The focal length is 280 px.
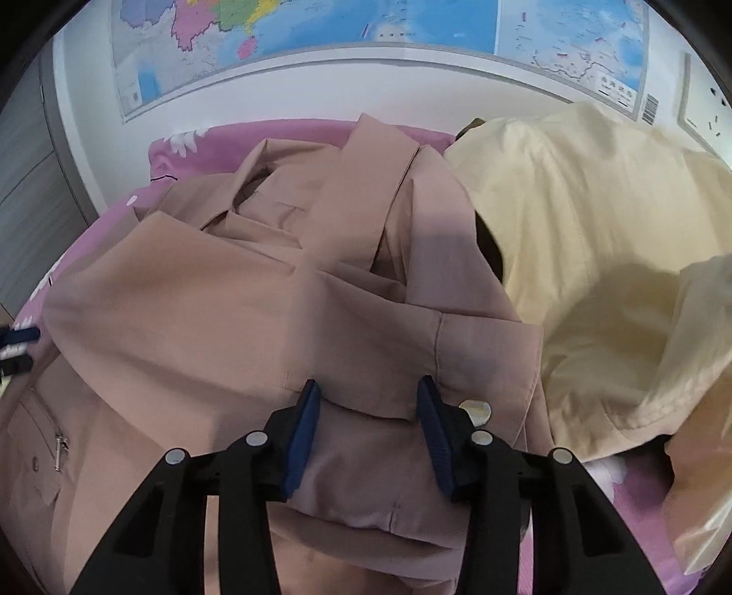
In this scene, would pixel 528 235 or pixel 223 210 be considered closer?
pixel 528 235

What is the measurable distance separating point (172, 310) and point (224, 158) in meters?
0.304

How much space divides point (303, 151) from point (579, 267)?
25.5cm

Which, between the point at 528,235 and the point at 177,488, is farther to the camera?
the point at 528,235

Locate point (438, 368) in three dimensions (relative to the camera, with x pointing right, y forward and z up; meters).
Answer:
(0.027, 0.106, -0.021)

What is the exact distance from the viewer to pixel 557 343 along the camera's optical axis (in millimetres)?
119

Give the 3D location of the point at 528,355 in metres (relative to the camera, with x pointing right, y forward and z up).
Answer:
(0.060, 0.094, -0.016)

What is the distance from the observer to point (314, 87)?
0.223 m

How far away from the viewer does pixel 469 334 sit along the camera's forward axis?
104mm

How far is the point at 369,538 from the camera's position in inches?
3.14

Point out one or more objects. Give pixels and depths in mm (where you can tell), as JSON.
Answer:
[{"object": "tan coat", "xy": [237, 329], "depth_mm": 130}, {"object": "pale yellow garment", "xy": [594, 256], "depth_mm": 102}, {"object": "map", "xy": [374, 41]}]

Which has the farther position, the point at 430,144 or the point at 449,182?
the point at 430,144

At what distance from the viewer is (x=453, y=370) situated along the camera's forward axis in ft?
0.339

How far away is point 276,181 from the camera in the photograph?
8.81 inches

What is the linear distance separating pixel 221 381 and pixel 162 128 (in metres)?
0.561

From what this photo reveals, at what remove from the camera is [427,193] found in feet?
0.358

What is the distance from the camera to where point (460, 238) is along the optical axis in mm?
108

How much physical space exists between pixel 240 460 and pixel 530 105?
0.285 meters
